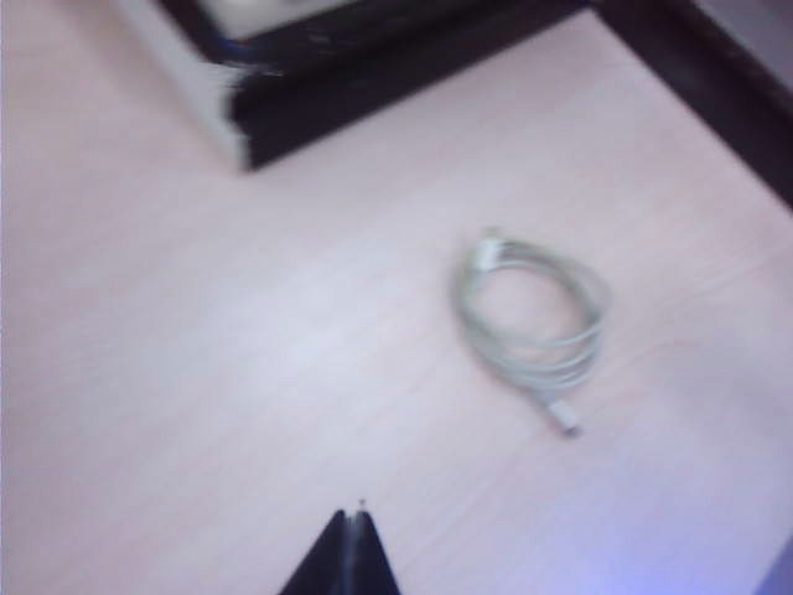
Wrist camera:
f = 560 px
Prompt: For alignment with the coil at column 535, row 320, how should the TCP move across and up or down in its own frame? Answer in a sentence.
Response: Move the gripper 3.0 in right and 3.0 in down.

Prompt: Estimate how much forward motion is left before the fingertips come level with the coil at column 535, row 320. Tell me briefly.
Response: Looks like 7.7 in.

